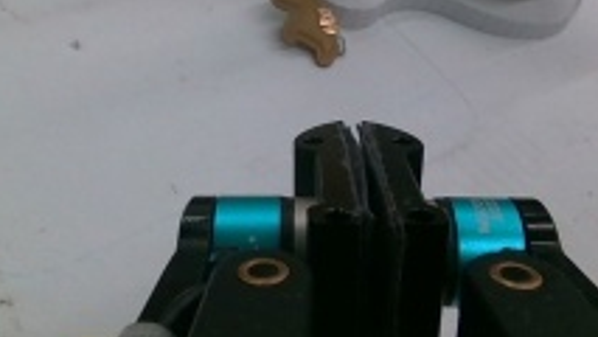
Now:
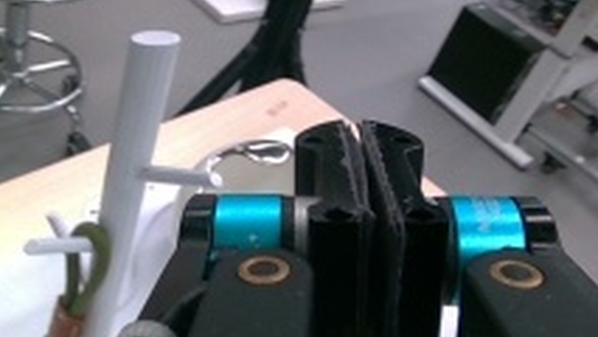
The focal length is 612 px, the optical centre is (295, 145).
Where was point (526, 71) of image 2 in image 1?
out of view
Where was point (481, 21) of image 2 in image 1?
out of view
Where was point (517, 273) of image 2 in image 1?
on the gripper
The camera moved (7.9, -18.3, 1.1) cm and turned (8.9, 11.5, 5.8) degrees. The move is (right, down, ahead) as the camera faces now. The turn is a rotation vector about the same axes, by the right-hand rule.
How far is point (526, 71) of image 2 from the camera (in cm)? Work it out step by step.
Match in image 1: out of view, so can't triangulate
Estimated depth ≈ 201.7 cm
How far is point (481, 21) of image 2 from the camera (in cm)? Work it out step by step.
Match in image 1: out of view, so can't triangulate
Estimated depth ≈ 208.0 cm
